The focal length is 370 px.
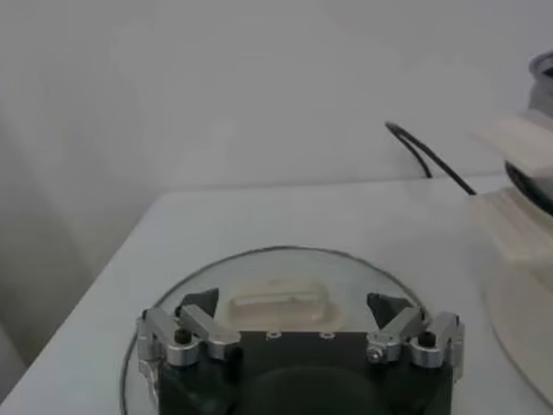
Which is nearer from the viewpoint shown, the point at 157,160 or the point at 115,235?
the point at 157,160

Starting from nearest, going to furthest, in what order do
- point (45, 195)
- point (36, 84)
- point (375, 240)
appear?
point (375, 240)
point (36, 84)
point (45, 195)

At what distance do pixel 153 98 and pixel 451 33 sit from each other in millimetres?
431

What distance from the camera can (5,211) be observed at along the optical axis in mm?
666

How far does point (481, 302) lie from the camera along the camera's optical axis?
1.168ft

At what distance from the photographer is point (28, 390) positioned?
31.9 cm

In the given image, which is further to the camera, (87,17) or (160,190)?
(160,190)

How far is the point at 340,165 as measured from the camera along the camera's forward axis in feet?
1.96

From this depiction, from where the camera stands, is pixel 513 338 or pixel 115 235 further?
pixel 115 235

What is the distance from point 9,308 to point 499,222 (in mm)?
919

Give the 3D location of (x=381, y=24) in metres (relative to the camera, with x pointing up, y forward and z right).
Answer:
(0.244, 0.494, 0.140)

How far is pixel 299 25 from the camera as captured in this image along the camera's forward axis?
0.50 metres

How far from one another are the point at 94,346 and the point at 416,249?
36.0 centimetres

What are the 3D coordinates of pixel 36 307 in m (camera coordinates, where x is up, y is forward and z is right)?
(-0.211, 0.775, -0.509)

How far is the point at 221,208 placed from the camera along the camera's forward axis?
560 mm

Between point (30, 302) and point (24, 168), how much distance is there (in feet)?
1.04

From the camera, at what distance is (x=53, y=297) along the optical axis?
758mm

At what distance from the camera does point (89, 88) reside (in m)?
0.56

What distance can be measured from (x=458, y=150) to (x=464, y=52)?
5.69 inches

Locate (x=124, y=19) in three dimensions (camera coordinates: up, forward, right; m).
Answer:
(0.259, 0.509, -0.210)

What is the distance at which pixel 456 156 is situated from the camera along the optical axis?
0.58 m

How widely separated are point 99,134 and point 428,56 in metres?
0.51

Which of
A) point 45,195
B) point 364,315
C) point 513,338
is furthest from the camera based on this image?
point 45,195
